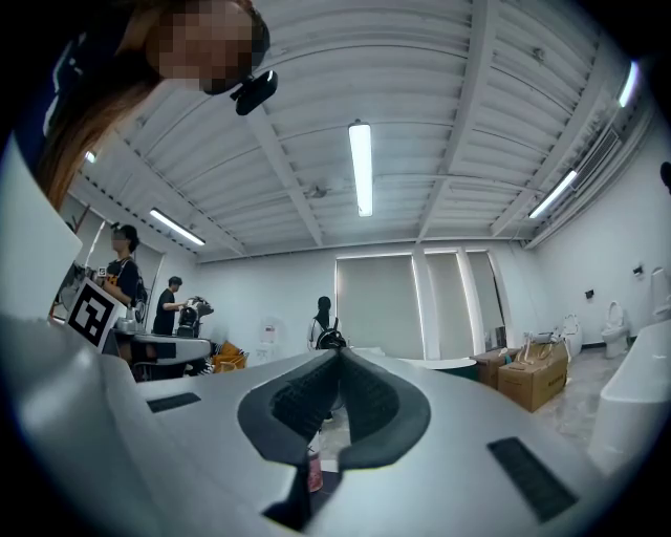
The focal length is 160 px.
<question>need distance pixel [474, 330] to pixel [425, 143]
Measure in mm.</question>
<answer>about 3750mm</answer>
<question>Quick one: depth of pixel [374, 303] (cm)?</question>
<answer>about 342.7cm</answer>
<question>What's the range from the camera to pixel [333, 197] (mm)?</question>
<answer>about 2582mm</answer>
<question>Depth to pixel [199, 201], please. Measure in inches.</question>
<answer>about 92.4in</answer>
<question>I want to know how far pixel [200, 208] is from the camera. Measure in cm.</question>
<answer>about 250.1cm</answer>
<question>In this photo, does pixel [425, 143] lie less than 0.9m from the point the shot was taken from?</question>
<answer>no</answer>
